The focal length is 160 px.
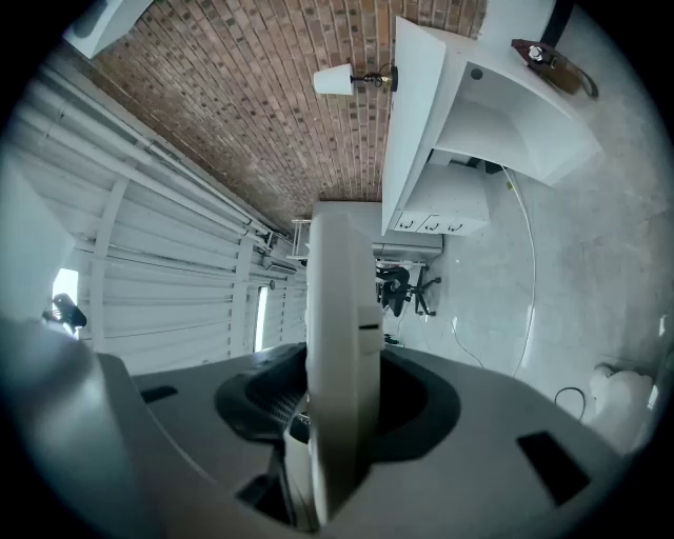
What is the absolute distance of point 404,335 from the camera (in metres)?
2.495

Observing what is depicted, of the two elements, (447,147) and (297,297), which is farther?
(297,297)

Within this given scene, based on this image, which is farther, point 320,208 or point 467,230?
point 320,208

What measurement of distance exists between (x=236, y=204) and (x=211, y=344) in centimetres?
198.5

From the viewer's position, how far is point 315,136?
0.939 metres

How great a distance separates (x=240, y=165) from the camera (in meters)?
1.218

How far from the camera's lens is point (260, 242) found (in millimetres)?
2433

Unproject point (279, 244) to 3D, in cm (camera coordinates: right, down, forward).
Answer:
(-112.4, -45.5, 302.5)

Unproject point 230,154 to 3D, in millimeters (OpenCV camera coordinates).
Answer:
(-925, -989, 1055)

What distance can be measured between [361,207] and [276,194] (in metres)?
1.021

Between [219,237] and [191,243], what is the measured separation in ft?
1.523

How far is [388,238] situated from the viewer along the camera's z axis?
5.131 ft

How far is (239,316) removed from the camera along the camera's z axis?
7.459ft

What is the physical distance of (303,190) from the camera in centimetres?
164.2

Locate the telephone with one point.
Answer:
(343,348)

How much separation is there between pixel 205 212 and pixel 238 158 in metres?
0.646

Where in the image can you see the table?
(416,115)

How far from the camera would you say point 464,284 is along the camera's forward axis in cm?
108.0
